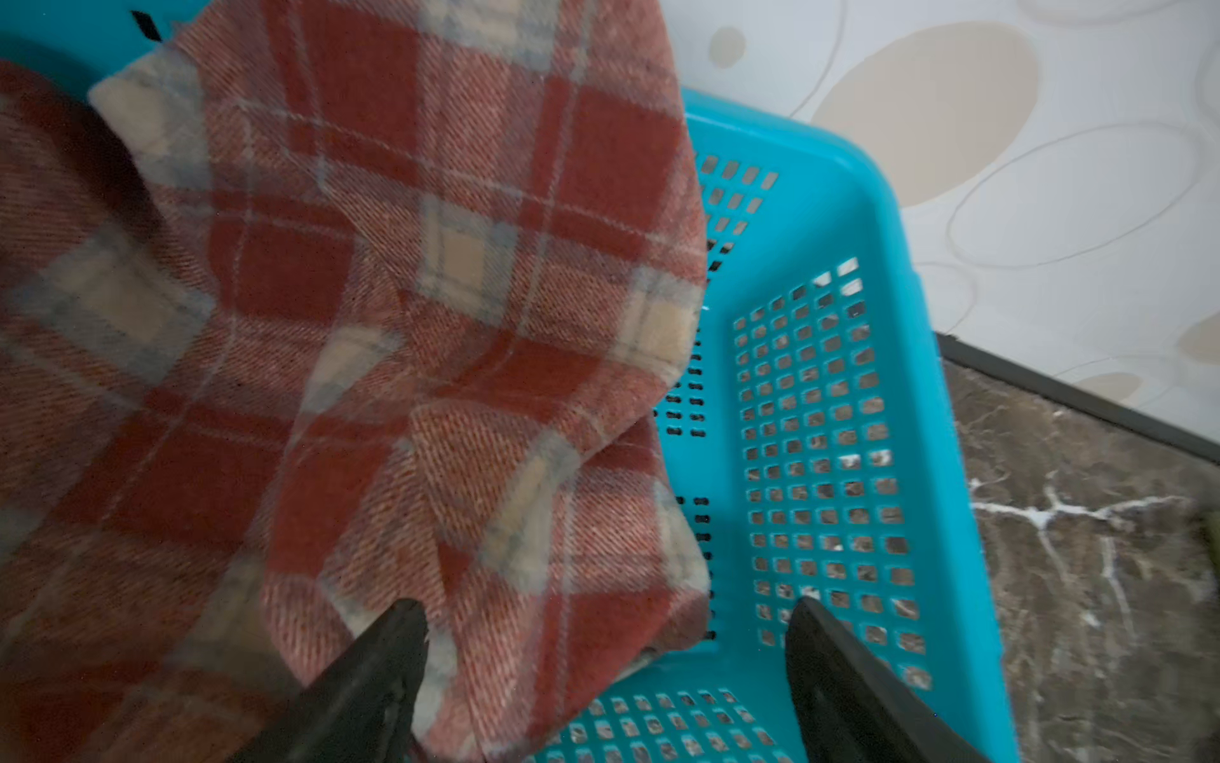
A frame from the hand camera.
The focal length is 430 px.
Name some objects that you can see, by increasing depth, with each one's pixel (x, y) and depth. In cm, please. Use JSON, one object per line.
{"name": "red plaid cloth", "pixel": [356, 308], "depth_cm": 19.1}
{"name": "turquoise plastic basket", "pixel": [809, 443], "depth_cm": 20.4}

